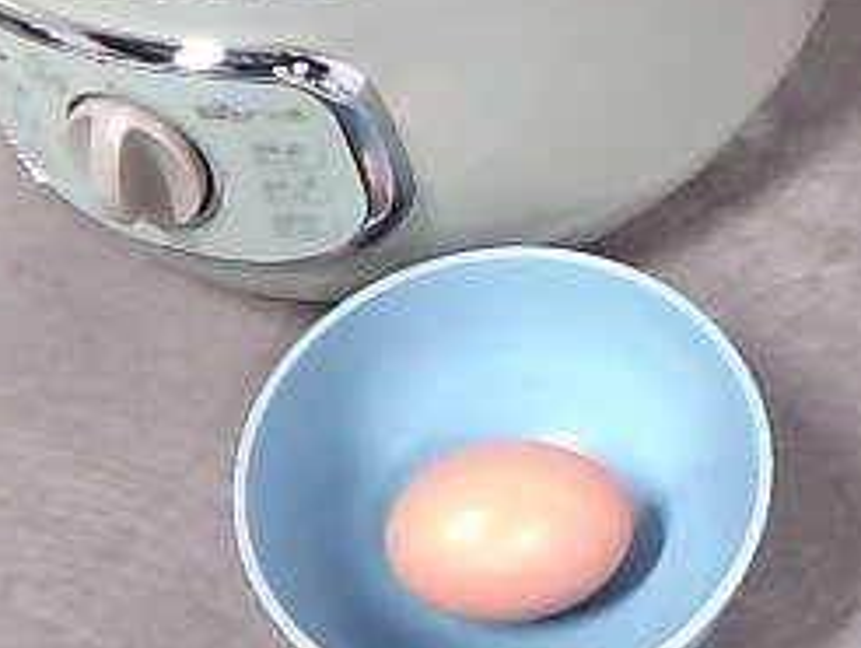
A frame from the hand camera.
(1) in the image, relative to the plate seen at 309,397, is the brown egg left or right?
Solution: right
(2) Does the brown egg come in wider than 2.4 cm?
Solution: yes
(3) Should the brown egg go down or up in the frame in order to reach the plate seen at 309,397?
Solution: up
